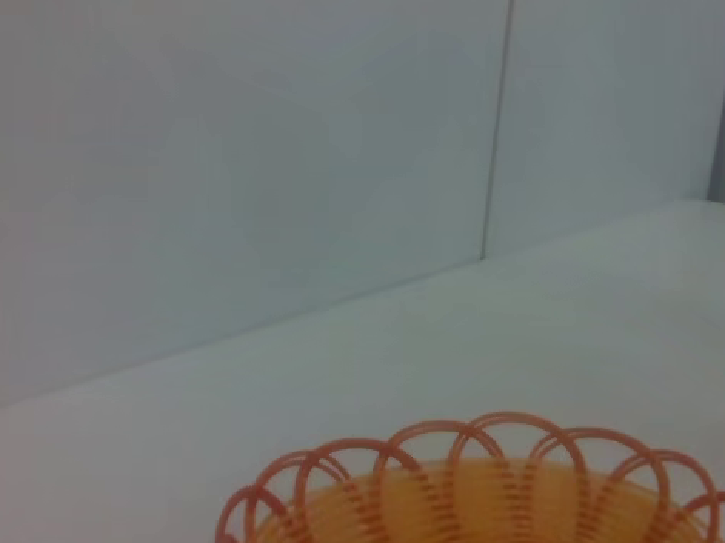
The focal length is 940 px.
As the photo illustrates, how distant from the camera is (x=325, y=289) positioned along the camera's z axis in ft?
1.937

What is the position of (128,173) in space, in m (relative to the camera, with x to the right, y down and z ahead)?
(-0.115, -0.048, 0.457)

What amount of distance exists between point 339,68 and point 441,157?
0.397ft

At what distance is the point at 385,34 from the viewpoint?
0.560 m

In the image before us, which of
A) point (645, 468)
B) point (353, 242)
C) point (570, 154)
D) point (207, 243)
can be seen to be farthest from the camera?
point (570, 154)

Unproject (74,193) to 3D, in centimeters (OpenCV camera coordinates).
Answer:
(-13.6, -3.7, 43.9)

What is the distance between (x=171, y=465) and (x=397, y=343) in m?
0.182

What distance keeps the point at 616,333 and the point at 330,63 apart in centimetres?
24.2

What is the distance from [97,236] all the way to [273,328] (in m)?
0.142

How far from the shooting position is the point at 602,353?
0.558 meters

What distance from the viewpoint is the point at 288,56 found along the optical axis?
50.9cm

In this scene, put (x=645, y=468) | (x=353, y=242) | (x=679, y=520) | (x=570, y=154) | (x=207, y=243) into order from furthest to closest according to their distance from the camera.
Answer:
(x=570, y=154) → (x=353, y=242) → (x=207, y=243) → (x=645, y=468) → (x=679, y=520)

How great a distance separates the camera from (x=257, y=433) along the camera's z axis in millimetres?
443

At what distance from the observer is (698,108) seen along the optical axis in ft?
2.926

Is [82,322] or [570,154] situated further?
[570,154]

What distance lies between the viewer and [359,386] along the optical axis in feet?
1.629

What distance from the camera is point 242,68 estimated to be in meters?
0.488

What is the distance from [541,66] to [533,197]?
10.1cm

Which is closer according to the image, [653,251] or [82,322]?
[82,322]

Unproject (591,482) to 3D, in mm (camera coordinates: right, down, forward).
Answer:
(84, 78, 351)

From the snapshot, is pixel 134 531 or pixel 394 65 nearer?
pixel 134 531

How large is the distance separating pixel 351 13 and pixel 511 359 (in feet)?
0.713

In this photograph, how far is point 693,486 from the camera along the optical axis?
42.0 centimetres
